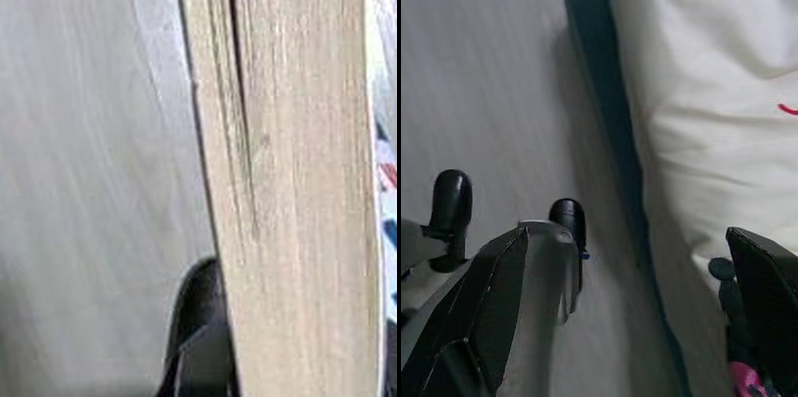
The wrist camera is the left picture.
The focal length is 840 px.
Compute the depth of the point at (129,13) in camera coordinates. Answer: The point at (129,13) sits about 27.4 inches away.
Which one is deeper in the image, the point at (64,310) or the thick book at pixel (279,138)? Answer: Looks like the point at (64,310).
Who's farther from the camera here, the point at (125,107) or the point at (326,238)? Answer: Farther: the point at (125,107)
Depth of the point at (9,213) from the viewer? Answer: 26.7 inches from the camera.
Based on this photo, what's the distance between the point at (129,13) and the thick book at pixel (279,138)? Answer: Straight line: 25.0 inches.
